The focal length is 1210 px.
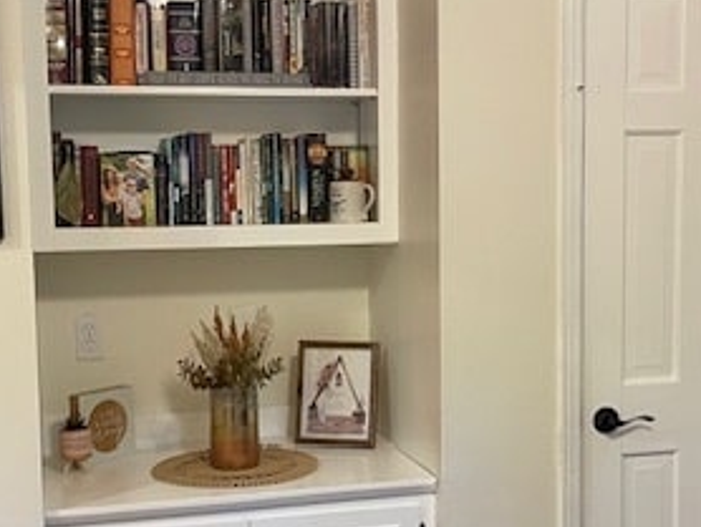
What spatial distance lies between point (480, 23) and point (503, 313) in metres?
0.66

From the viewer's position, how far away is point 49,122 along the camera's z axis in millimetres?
2835

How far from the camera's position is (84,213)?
293 cm

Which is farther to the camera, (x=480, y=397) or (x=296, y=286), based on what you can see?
(x=296, y=286)

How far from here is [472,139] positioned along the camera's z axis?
2.74 meters

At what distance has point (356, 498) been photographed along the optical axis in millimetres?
2765

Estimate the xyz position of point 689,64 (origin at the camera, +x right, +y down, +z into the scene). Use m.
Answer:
(0.80, -0.47, 2.87)

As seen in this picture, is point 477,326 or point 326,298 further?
point 326,298

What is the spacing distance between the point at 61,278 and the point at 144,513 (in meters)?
0.76

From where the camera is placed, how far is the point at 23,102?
250cm

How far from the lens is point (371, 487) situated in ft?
9.05

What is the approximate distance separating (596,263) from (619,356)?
0.23 metres

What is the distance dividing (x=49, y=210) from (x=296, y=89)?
0.66 metres

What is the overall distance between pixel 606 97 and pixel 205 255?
43.9 inches

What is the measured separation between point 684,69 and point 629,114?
0.18 meters

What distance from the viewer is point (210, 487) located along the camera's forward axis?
2.73 meters

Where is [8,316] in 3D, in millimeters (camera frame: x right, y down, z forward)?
(-699, 110, 2490)

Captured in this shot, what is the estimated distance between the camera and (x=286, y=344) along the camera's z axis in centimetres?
327

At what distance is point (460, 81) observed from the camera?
2730 millimetres

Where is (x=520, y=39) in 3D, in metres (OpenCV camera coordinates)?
(0.39, -0.51, 2.77)
